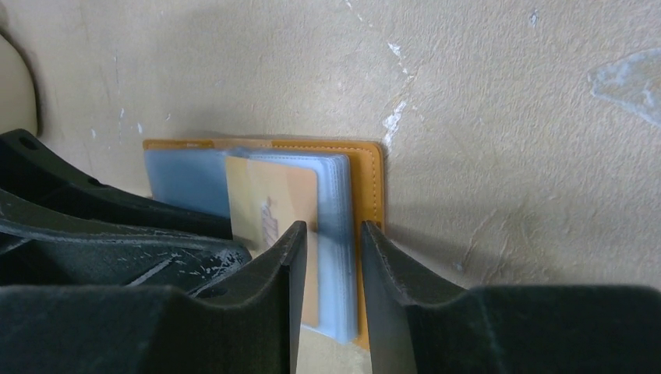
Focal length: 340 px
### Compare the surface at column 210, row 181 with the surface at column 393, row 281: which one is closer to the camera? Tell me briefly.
The surface at column 393, row 281.

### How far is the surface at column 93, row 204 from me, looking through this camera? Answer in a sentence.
The surface at column 93, row 204 sits about 162 mm away.

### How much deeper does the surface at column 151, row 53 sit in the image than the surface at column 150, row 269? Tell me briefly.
Close to 55 mm.

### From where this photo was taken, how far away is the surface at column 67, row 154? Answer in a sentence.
The depth is 310 mm.

